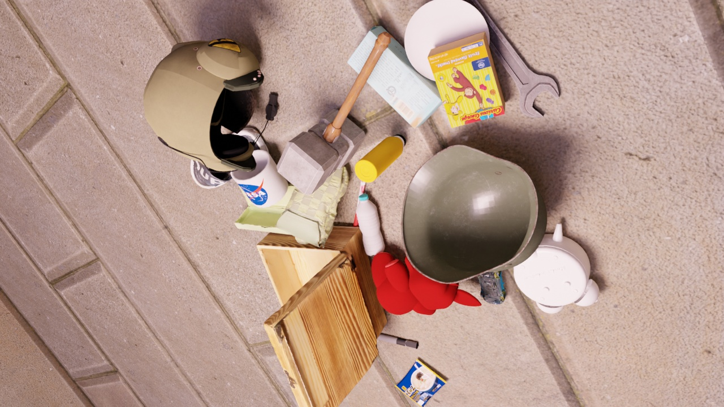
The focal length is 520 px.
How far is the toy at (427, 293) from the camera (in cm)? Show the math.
Edge pixels: (377, 254), (479, 306)
Actual size ≈ 23.3 cm
Apparent size = √((479 - 377)² + (306 - 254)²) = 114 px
Distance from the camera = focal length × actual size / apparent size = 520 × 23.3 / 114 = 106.3 cm
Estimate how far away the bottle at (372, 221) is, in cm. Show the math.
Edge pixels: (362, 194), (376, 254)
Actual size ≈ 13.1 cm
Apparent size = √((376 - 362)² + (254 - 194)²) = 62 px
Distance from the camera = focal length × actual size / apparent size = 520 × 13.1 / 62 = 109.9 cm
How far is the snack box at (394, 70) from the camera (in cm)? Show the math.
Edge pixels: (361, 41), (433, 113)
Actual size ≈ 17.7 cm
Apparent size = √((433 - 361)² + (113 - 41)²) = 102 px
Distance from the camera = focal length × actual size / apparent size = 520 × 17.7 / 102 = 90.2 cm
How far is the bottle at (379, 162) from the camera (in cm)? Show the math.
Edge pixels: (358, 178), (402, 136)
Actual size ≈ 11.0 cm
Apparent size = √((402 - 358)² + (178 - 136)²) = 61 px
Distance from the camera = focal length × actual size / apparent size = 520 × 11.0 / 61 = 93.8 cm
